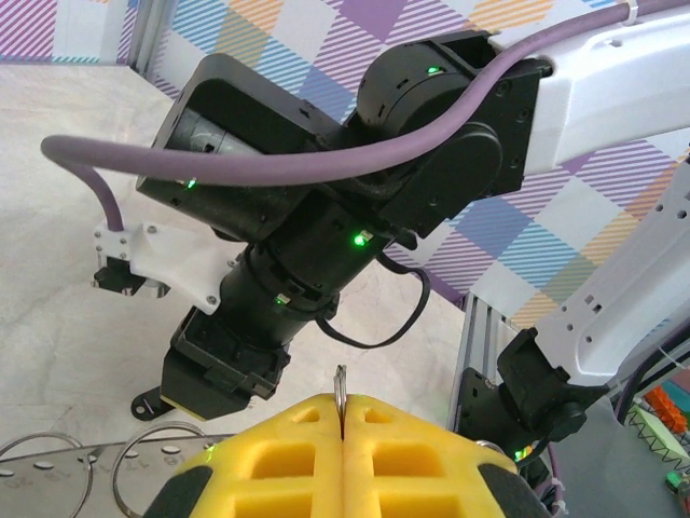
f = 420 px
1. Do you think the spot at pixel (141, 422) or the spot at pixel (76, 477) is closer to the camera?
the spot at pixel (76, 477)
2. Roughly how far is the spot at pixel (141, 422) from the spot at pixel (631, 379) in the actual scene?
667 millimetres
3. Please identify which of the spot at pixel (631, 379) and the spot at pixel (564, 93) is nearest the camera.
the spot at pixel (564, 93)
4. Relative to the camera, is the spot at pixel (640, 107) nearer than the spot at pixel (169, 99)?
yes
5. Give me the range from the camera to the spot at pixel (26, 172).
423 millimetres
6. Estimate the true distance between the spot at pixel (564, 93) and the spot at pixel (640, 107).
50 millimetres
